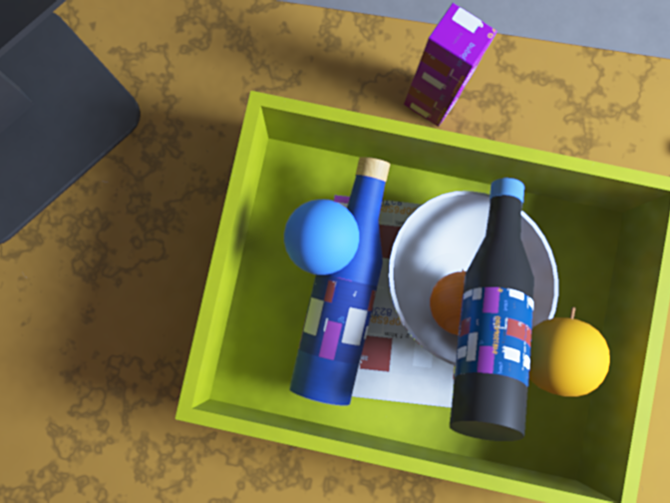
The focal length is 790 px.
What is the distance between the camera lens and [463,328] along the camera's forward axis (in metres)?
0.68

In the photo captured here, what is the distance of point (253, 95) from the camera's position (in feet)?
2.36

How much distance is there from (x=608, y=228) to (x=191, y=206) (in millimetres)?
433

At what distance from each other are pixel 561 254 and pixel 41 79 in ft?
1.89

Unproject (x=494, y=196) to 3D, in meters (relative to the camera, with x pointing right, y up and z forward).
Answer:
(0.145, 0.051, 0.734)

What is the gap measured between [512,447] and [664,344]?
188 millimetres

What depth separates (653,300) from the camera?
0.71m

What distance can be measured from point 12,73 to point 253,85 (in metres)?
0.26

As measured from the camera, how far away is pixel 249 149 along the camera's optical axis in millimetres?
713

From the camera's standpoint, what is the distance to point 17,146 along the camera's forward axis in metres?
0.82

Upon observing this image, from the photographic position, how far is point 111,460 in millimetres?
796

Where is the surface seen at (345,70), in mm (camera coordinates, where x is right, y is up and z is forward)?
(11, 193, 847)

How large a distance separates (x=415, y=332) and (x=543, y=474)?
0.20m

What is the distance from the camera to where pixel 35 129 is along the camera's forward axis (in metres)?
0.82

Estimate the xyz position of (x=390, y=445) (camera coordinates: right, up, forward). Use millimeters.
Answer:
(51, -181, 744)

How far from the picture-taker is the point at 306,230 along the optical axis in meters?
0.68

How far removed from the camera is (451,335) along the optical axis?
0.78 m
